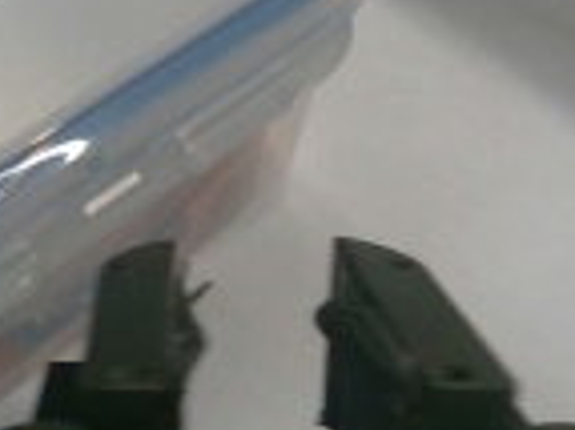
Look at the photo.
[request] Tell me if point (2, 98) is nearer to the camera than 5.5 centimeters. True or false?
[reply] False
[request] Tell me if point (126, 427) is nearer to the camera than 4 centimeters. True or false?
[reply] False
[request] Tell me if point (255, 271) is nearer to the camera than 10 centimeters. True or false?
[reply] False
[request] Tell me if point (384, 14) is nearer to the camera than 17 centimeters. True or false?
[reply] False
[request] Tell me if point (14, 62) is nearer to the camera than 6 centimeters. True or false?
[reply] False
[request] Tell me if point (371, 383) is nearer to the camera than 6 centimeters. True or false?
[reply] False
